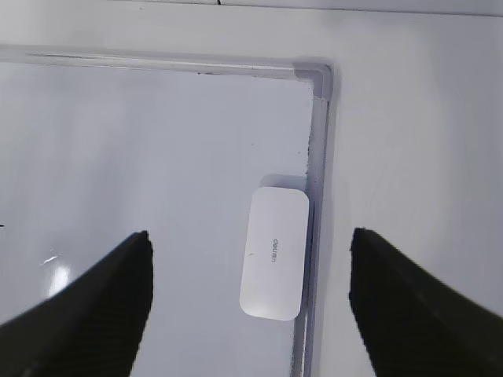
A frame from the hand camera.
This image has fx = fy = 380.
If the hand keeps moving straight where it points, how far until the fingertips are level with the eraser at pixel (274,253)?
around 8.8 inches

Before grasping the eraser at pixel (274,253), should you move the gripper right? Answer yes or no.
yes

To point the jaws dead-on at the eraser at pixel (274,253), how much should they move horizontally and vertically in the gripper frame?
1.1 inches right; 6.4 inches down

